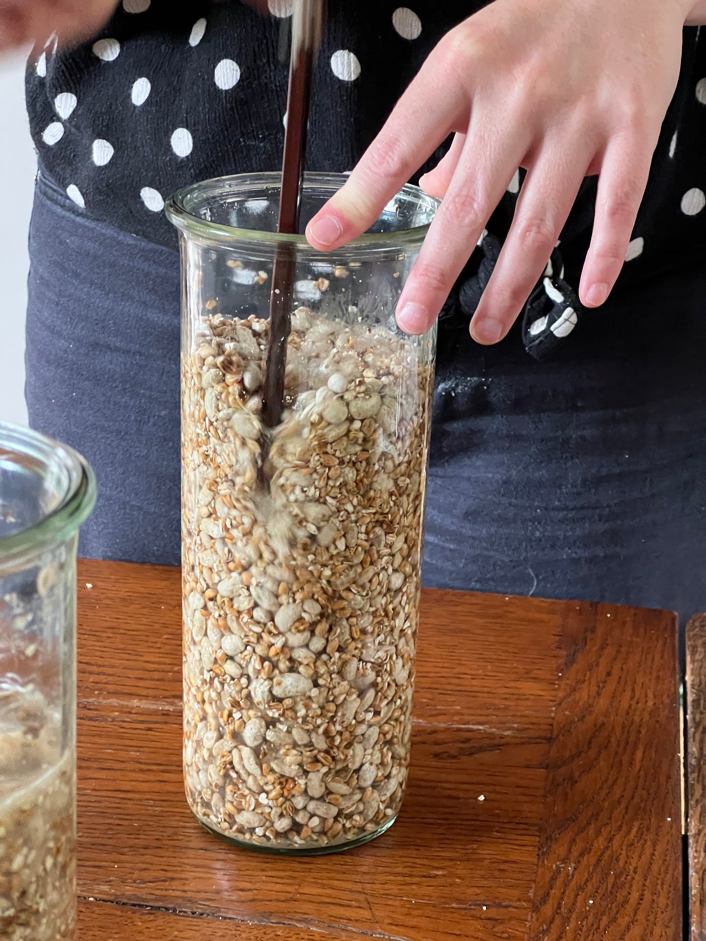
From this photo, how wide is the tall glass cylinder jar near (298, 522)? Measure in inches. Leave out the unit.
3.1
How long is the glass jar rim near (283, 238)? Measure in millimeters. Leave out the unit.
86
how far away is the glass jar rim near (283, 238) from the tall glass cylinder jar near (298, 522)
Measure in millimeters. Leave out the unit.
92
